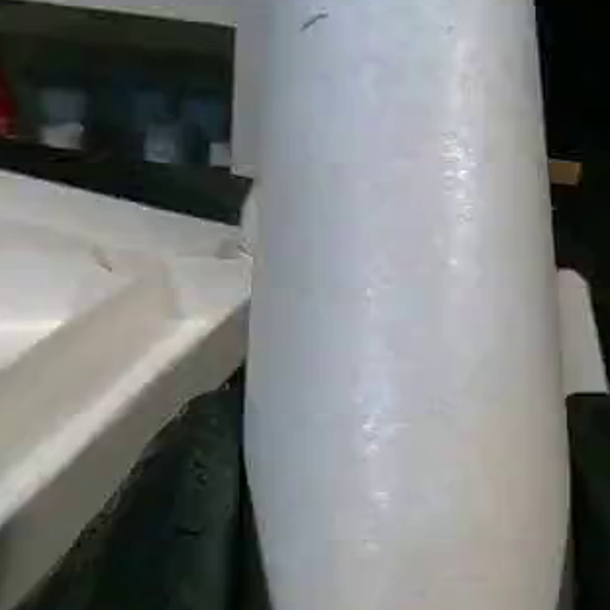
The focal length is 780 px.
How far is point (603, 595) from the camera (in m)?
0.080
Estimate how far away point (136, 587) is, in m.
0.068
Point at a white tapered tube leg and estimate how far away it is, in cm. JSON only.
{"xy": [406, 440], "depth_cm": 8.3}
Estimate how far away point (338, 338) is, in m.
0.088
